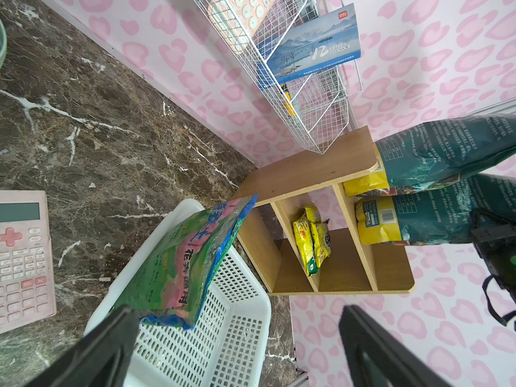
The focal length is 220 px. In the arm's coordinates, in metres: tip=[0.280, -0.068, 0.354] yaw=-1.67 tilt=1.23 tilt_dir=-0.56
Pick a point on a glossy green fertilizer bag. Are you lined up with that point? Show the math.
Glossy green fertilizer bag: at (165, 292)
Where the gripper would land if it went straight down: (32, 326)
Offset right in the picture: about 0.078 m
Offset up in the picture: about 0.032 m
Picture right, in the arm's axes = (cos(yaw), sin(yaw)) = (cos(-1.67), sin(-1.67)) = (-0.099, -0.995)
Picture up, in the arm's axes = (-sin(yaw), cos(yaw)) = (0.995, -0.099)
Move = offset right * picture right + offset up * picture up = 0.078 * (-0.099, -0.995) + 0.032 * (0.995, -0.099) = (0.024, -0.081) m
New position = tip + move = (0.280, -0.068) + (0.024, -0.081) = (0.304, -0.149) m
Length of the move = sqrt(0.024^2 + (-0.081)^2) = 0.084 m
Lined up (within 0.02 m)? 0.084 >= 0.02, so no
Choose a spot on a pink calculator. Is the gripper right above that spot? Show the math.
Pink calculator: at (5, 278)
Where the gripper would land if it went straight down: (32, 326)
Offset right in the picture: about -0.047 m
Offset up in the picture: about 0.046 m
Picture right, in the arm's axes = (cos(yaw), sin(yaw)) = (cos(-1.67), sin(-1.67)) = (-0.099, -0.995)
Picture up, in the arm's axes = (-sin(yaw), cos(yaw)) = (0.995, -0.099)
Move = offset right * picture right + offset up * picture up = -0.047 * (-0.099, -0.995) + 0.046 * (0.995, -0.099) = (0.050, 0.042) m
New position = tip + move = (0.280, -0.068) + (0.050, 0.042) = (0.330, -0.026) m
Length of the move = sqrt(0.050^2 + 0.042^2) = 0.065 m
Lined up (within 0.02 m)? 0.065 >= 0.02, so no
